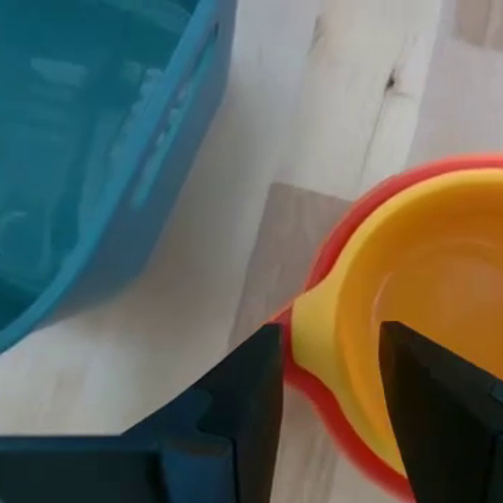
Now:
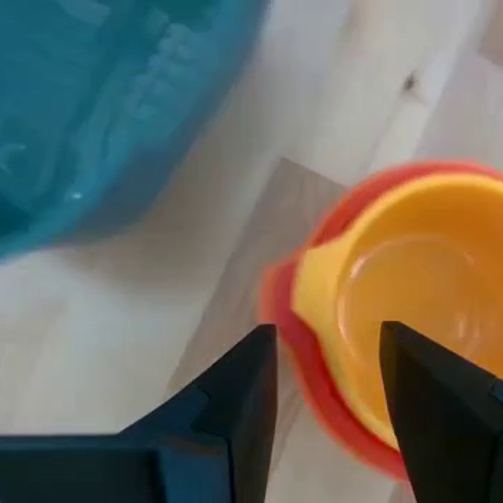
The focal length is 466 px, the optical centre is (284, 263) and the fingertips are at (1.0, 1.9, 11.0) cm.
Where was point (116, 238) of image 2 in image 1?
[122, 297]
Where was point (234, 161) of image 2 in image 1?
[227, 194]
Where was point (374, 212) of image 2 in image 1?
[373, 229]
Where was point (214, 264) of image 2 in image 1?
[226, 309]
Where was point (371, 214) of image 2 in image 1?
[370, 231]
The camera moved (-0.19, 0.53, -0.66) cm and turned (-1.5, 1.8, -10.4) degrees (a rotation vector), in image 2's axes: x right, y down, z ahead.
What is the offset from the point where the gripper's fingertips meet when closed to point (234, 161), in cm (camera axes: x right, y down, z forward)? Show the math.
Same point in image 1: (227, 194)
Lens distortion: small
Corrected for the turn = (227, 194) rotated by (1.5, -1.8, 10.4) degrees = (227, 171)
Shift in y = 171 − 161 = 10 px
Pixels from centre = 171 − 263 = -92 px
Depth = (focal length × move down − pixels from centre × move ahead) ÷ shift = (466 × 0.53 − (-92) × (-0.66)) ÷ 10 = (246.98 − 60.72) ÷ 10 = 186.26 ÷ 10 = 18.6 cm
Right of the camera = (x − centre x) × depth ÷ focal length = (234 − 284) × 18.6 ÷ 466 = -2.0 cm
Down from the camera = (y − centre y) × depth ÷ focal length = (161 − 263) × 18.6 ÷ 466 = -4.1 cm
Offset = (right, down, depth) − fingertips = (-2.0, -4.1, 18.6) − (1.0, 1.9, 11.0) = (-3.0, -6.0, 7.6) cm
Is that point where the fingertips would close? no
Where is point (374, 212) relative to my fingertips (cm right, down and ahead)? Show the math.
Same point in image 1: (373, 229)
Lens distortion: small
Corrected for the turn = (373, 229) rotated by (1.5, -1.8, 10.4) degrees = (364, 232)
Shift in y = 232 − 212 = 20 px
Pixels from centre = 232 − 263 = -31 px
Depth = (focal length × move down − pixels from centre × move ahead) ÷ shift = (466 × 0.53 − (-31) × (-0.66)) ÷ 20 = (246.98 − 20.46) ÷ 20 = 226.52 ÷ 20 = 11.3 cm
Right of the camera = (x − centre x) × depth ÷ focal length = (374 − 284) × 11.3 ÷ 466 = 2.2 cm
Down from the camera = (y − centre y) × depth ÷ focal length = (212 − 263) × 11.3 ÷ 466 = -1.2 cm
Offset = (right, down, depth) − fingertips = (2.2, -1.2, 11.3) − (1.0, 1.9, 11.0) = (1.2, -3.1, 0.3) cm
Is that point where the fingertips would close? no
